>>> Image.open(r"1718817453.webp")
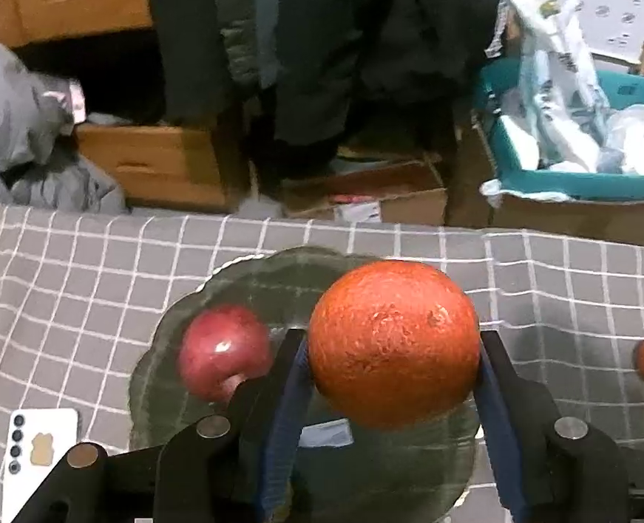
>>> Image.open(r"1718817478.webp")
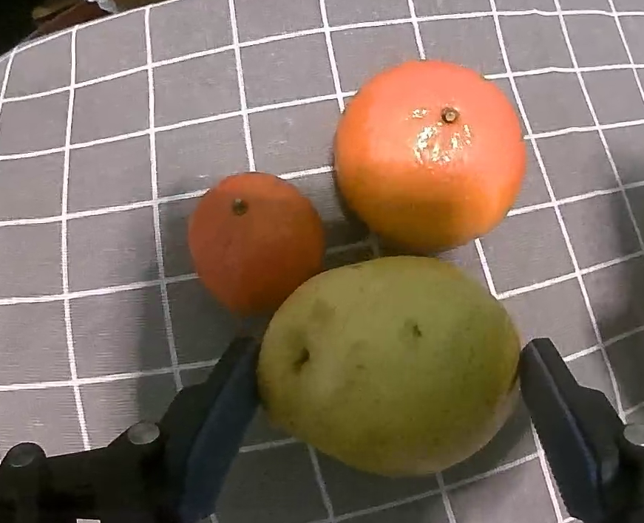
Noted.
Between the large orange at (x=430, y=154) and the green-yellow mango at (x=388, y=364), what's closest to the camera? green-yellow mango
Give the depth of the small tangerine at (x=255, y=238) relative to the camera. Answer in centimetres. 12.9
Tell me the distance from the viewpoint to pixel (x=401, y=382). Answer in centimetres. 8.6
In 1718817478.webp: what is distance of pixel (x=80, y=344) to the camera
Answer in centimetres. 15.1
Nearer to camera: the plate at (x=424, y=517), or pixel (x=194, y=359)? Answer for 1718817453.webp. plate at (x=424, y=517)
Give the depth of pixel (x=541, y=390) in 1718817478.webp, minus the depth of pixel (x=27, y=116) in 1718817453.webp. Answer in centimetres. -52.9
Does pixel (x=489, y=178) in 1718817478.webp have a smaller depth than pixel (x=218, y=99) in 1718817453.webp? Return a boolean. true
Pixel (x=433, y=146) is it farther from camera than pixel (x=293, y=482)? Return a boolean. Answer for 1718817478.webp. false
